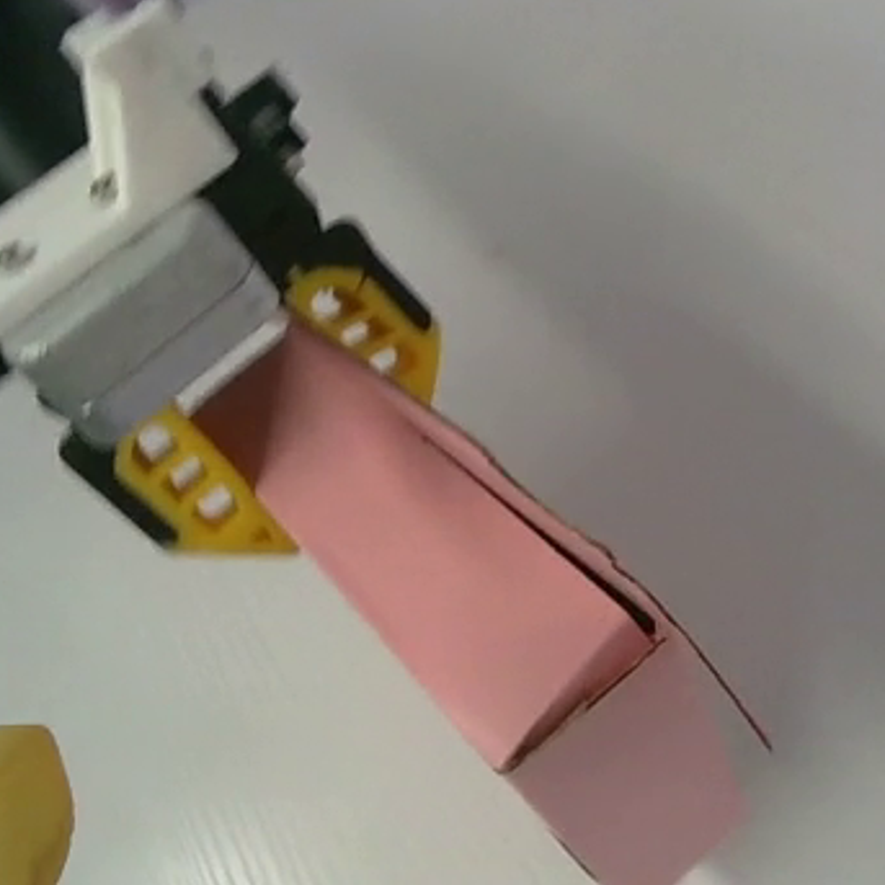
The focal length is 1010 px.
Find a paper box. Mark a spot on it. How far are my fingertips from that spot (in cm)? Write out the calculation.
Where the fingertips would meet: at (560, 756), depth ≈ 9.4 cm
Paper box: at (553, 659), depth ≈ 19.3 cm
Forward = object depth - fingertip depth = 19.3 - 9.4 = 9.9 cm
Right of the fingertips ≈ 0.0 cm
Down from the fingertips ≈ 1.9 cm
Total distance = √(forward² + right² + down²) = √(9.9² + 0.0² + 1.9²) = 10.1 cm
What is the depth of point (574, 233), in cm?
46.1
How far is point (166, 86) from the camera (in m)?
0.180
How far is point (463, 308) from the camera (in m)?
0.453
